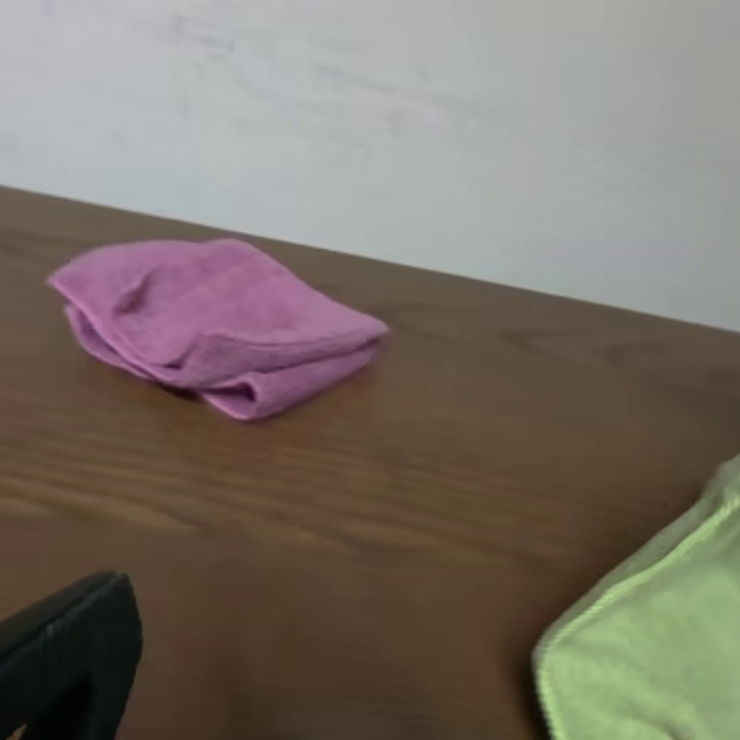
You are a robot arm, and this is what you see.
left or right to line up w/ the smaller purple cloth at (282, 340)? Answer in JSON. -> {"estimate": "left"}
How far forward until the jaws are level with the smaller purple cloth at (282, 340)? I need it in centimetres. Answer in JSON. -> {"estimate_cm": 29.6}
